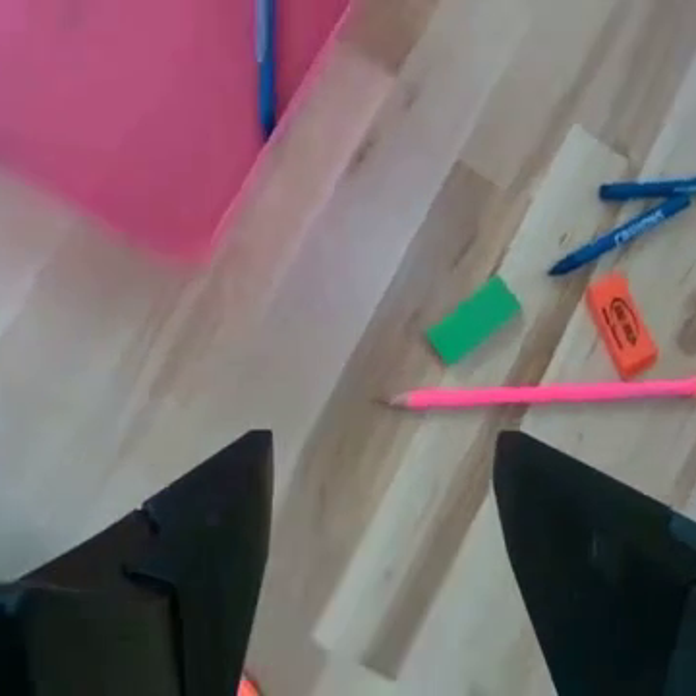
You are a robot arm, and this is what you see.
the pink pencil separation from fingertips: 213 millimetres.
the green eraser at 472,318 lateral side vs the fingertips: Right.
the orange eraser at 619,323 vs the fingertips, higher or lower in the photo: Higher.
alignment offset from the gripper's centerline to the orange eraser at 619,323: 127 millimetres to the right and 35 millimetres down.
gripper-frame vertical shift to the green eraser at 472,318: 29 millimetres down.
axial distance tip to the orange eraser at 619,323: 196 millimetres.
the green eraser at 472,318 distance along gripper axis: 186 millimetres.
